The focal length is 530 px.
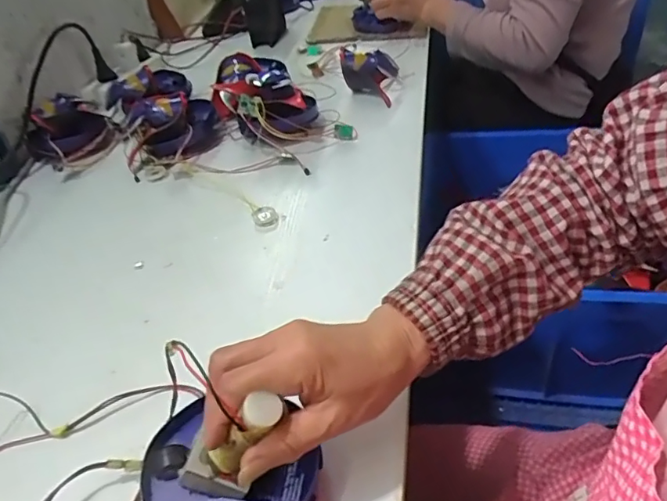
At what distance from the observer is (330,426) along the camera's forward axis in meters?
0.292

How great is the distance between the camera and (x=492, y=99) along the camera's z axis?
3.514 ft

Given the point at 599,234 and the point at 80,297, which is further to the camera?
the point at 80,297

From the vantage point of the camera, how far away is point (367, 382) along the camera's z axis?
0.972 feet

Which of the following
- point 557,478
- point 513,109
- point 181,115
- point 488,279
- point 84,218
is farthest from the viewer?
point 513,109

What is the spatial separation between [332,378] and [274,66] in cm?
63.3

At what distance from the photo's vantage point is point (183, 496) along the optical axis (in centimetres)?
33.2

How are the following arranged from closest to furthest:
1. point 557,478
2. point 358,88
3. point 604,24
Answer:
point 557,478
point 358,88
point 604,24

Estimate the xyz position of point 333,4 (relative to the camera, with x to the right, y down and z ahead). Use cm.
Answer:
(-0.1, -53.2, 114.4)

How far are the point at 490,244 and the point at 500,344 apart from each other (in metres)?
0.065

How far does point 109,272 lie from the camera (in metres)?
0.533

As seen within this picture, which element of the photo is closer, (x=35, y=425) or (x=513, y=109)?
(x=35, y=425)

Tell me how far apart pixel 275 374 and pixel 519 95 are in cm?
97.4

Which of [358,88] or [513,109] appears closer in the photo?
[358,88]

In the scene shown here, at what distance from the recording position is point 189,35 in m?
1.157

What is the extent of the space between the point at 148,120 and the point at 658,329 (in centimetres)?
73.0

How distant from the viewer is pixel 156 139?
2.267 ft

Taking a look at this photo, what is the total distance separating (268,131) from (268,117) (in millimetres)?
18

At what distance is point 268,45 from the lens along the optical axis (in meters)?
1.036

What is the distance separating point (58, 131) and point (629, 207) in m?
0.671

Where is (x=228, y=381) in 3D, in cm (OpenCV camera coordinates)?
(-5.6, 7.1, 28.6)

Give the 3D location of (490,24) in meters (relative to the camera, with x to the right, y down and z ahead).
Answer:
(0.255, -0.367, 0.861)

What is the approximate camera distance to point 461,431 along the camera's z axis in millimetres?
571
